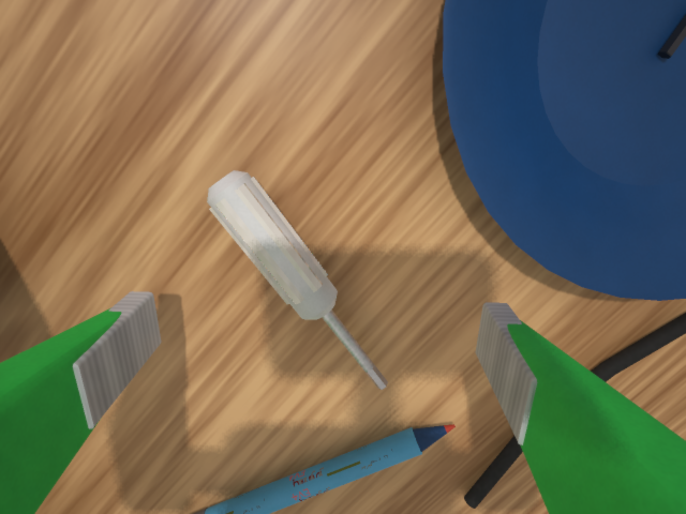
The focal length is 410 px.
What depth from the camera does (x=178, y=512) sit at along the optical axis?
0.587 ft

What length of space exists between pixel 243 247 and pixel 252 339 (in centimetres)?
4.2

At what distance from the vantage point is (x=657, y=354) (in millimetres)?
170

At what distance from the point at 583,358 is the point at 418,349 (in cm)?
6.9

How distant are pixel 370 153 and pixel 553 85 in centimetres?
6.2

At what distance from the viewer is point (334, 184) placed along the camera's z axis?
140mm

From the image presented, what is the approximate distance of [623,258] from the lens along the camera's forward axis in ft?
0.45

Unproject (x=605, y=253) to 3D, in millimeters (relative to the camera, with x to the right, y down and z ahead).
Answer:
(87, -1, 136)

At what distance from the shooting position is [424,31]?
12.7 centimetres

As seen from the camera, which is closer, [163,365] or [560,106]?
[560,106]

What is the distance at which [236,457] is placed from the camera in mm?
172

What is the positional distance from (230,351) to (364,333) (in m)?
0.05

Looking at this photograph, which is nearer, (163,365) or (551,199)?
(551,199)

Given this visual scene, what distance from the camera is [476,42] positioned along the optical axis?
113mm

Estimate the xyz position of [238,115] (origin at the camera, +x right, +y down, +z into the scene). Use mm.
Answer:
(-34, -46, 131)

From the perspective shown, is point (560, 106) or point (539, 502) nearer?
point (560, 106)

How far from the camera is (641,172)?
142 millimetres
